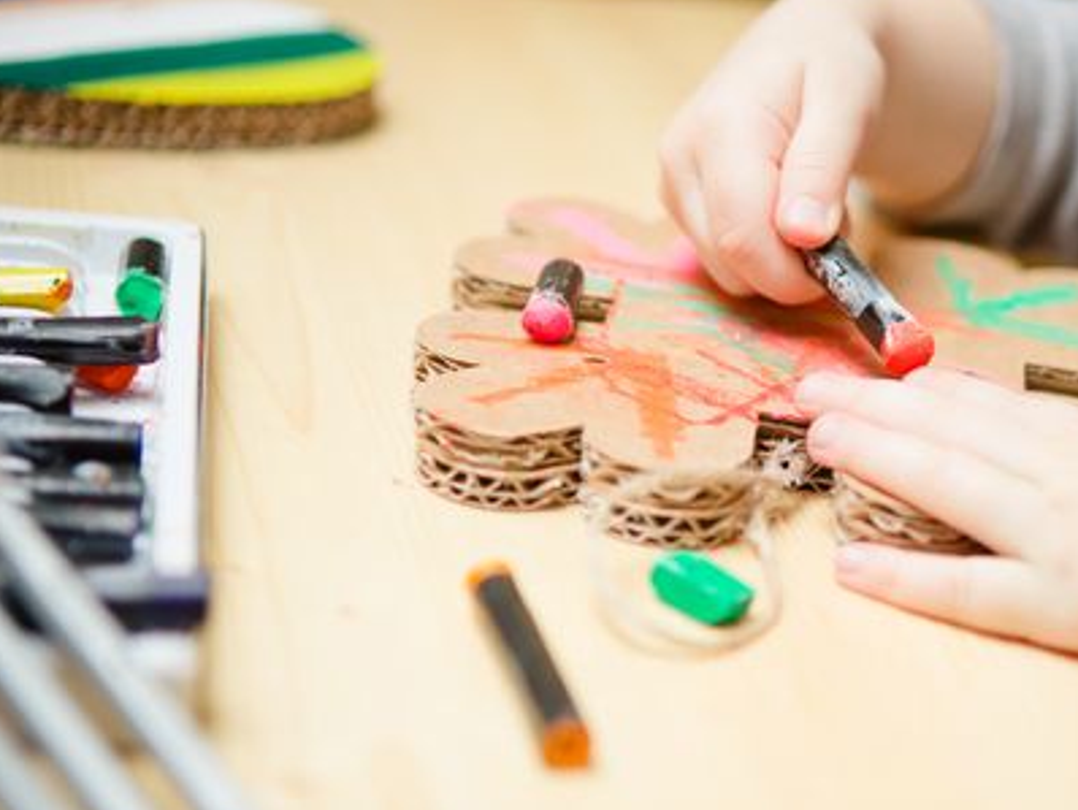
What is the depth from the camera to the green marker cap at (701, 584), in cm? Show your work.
Edge pixels: (653, 561), (747, 614)
True span across the view ≈ 3.2 cm
Span in pixels = √((747 - 653)² + (614 - 561)²) = 108 px
Focal length ≈ 1460 px
Distance from the camera = focal length · true span / span in pixels = 1460 · 3.2 / 108 = 43.3 cm
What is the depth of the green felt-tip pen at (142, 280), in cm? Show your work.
Edge pixels: (154, 239), (134, 316)
True span across the view ≈ 2.8 cm
Span in pixels = √((154 - 134)² + (316 - 239)²) = 80 px
Distance from the camera = focal length · true span / span in pixels = 1460 · 2.8 / 80 = 51.1 cm
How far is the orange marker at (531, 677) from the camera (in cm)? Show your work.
Edge pixels: (486, 563), (577, 770)
True span across the view ≈ 6.1 cm
Span in pixels = √((577 - 486)² + (770 - 563)²) = 226 px
Distance from the camera = focal length · true span / span in pixels = 1460 · 6.1 / 226 = 39.4 cm
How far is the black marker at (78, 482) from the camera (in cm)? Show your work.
Edge pixels: (12, 481), (145, 487)
True span across the view ≈ 3.6 cm
Span in pixels = √((145 - 12)² + (487 - 481)²) = 133 px
Distance from the camera = focal length · true span / span in pixels = 1460 · 3.6 / 133 = 39.5 cm
